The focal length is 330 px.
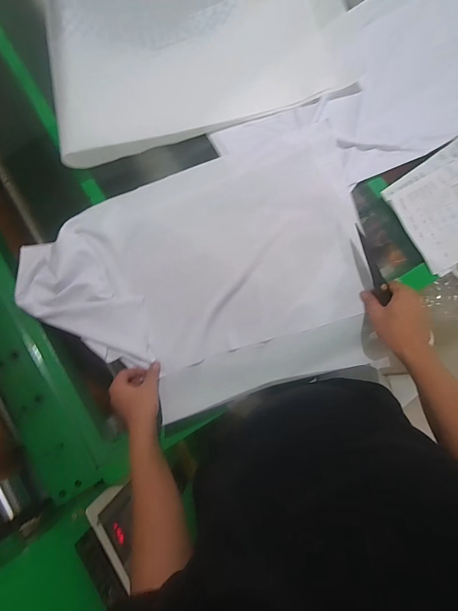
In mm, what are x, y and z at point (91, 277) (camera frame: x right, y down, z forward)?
(-265, -53, 642)

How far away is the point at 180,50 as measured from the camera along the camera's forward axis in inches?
26.90

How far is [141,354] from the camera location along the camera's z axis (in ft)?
2.066

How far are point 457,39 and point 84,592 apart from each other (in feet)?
3.707

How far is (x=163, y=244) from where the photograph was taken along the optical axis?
25.17 inches

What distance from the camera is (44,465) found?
62.9 cm

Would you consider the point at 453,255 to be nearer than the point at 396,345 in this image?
No

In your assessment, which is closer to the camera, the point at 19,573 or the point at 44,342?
the point at 19,573

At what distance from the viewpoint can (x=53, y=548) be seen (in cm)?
48.5

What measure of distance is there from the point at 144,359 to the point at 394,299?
0.451 meters

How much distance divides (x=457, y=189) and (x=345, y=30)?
368mm

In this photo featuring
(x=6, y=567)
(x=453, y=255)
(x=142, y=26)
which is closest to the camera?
(x=6, y=567)

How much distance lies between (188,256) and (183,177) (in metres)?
0.152

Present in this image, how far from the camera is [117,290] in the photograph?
64.1 centimetres

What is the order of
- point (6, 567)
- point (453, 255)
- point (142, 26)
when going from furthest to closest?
point (142, 26)
point (453, 255)
point (6, 567)

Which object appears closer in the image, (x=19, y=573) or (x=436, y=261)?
(x=19, y=573)

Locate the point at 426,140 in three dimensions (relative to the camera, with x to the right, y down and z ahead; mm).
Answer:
(364, -304, 616)

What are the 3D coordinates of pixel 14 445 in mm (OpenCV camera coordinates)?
(-402, 261, 625)

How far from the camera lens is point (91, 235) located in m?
0.650

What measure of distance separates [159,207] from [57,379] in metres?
0.391

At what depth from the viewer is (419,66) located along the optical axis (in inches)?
24.48

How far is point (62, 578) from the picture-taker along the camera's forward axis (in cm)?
48.8

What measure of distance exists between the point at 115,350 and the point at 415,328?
523 millimetres
